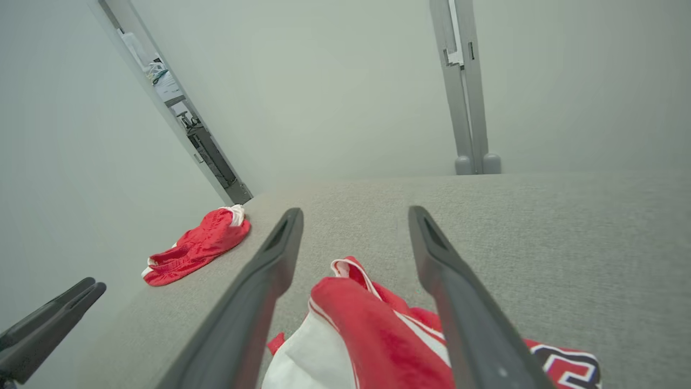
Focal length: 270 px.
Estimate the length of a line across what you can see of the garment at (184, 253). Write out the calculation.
True span ≈ 22.3 cm
Endpoints: (143, 279), (245, 215)
Span in the image = sqrt((245 - 143)^2 + (279 - 215)^2) = 120 px
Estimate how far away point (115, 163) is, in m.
0.75
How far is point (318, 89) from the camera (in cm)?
78.5
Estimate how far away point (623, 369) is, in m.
0.15
